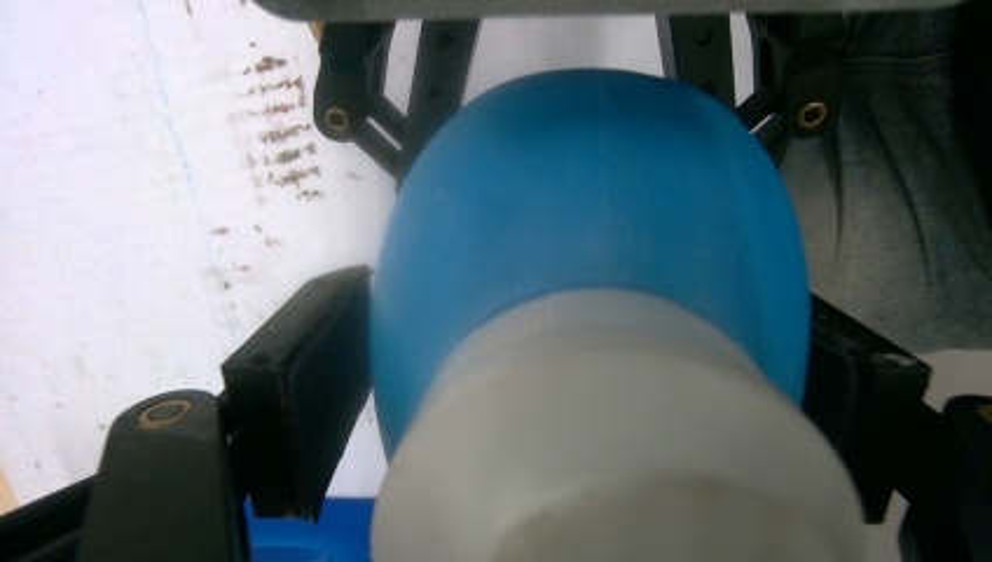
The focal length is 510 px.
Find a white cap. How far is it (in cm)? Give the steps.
Pixel: (607, 443)
Edges: (412, 426), (813, 426)
Apparent size = 813 - 412 = 401 px
True size ~ 4.1 cm
Depth = focal length * true size / apparent size = 510 * 4.1 / 401 = 5.2 cm
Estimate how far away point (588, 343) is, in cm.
5.5
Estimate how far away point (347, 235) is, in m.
0.275
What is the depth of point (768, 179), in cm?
7.4
